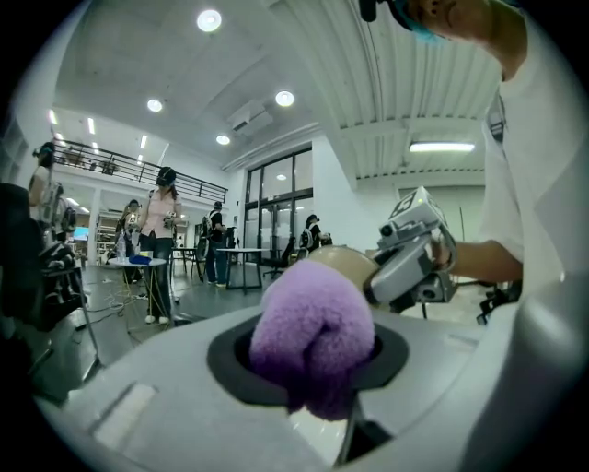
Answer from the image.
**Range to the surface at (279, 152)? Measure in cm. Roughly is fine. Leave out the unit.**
505

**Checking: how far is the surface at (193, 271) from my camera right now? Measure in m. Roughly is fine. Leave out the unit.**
3.44

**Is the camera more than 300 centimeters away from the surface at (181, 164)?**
Yes

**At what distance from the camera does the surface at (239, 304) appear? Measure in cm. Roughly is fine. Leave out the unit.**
174

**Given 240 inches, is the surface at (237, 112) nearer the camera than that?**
Yes

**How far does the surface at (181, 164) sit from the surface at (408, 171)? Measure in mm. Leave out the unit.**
8141

